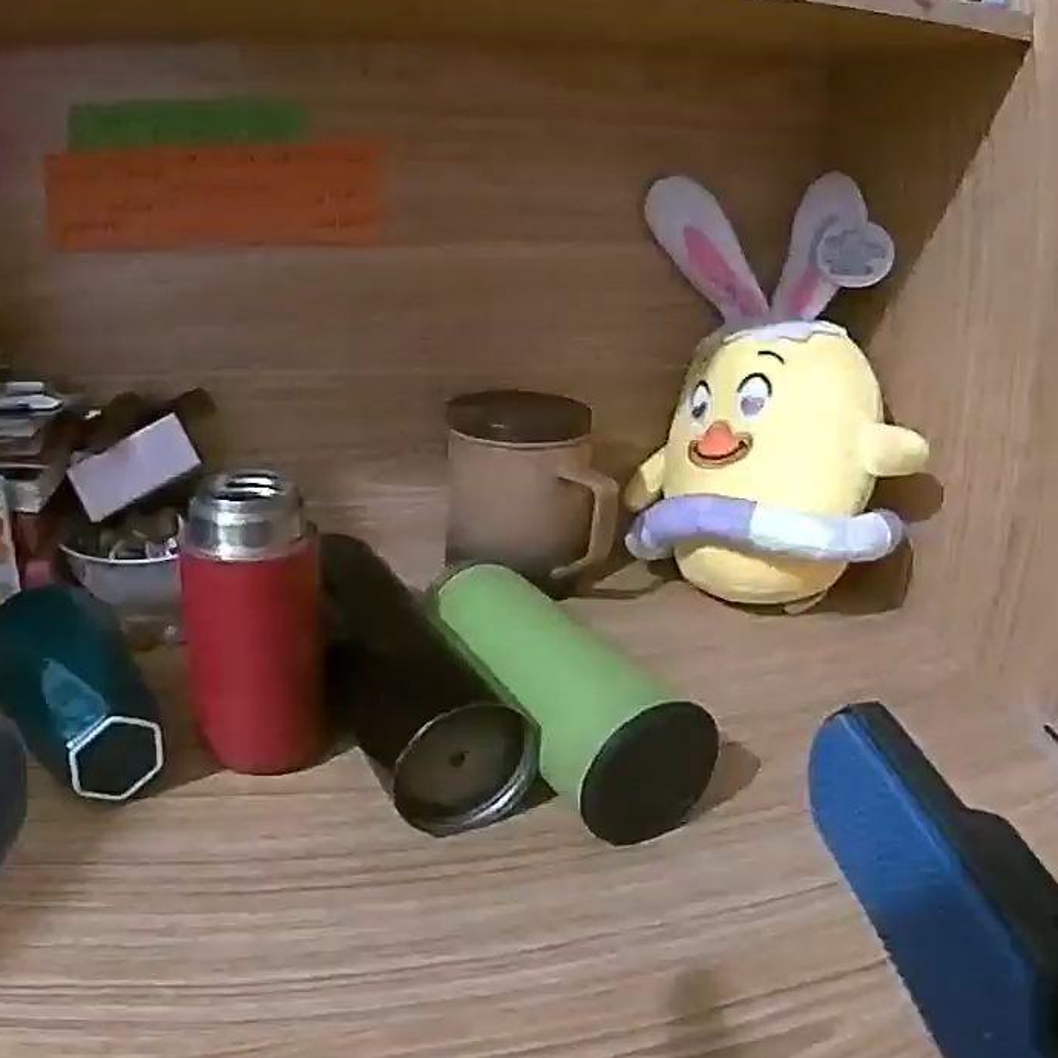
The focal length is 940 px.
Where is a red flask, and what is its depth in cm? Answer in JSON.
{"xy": [253, 632], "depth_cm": 38.0}
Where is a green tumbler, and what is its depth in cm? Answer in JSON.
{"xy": [629, 750], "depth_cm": 34.0}
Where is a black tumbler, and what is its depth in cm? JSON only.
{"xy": [459, 756], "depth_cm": 36.3}
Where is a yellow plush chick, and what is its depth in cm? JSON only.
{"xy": [756, 494], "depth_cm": 51.7}
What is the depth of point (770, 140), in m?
0.613
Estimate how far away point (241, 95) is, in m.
0.548
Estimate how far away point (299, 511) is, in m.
0.394
